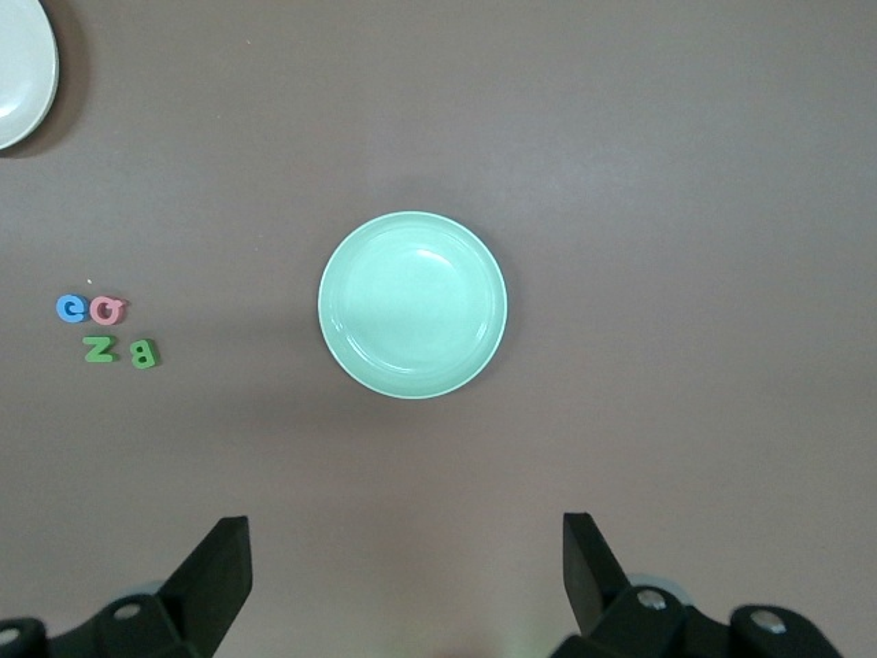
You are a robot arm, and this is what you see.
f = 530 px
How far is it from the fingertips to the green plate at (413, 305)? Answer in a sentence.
Measured at the fingertips, my distance to the green plate is 42.1 centimeters.
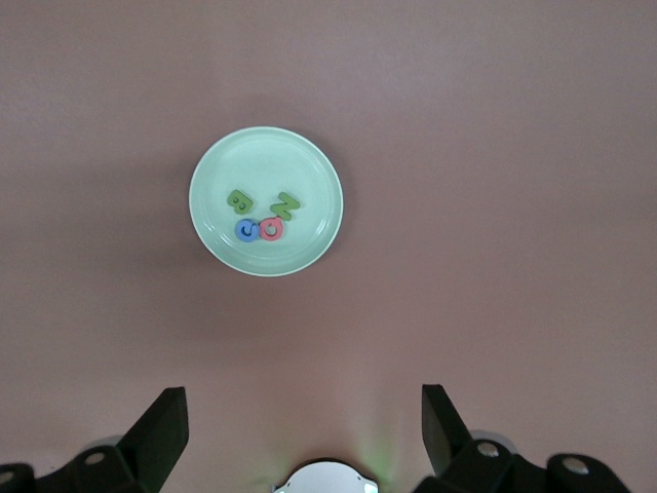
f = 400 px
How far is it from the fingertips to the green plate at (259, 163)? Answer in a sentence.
Measured at the fingertips, my distance to the green plate is 39.8 centimeters.
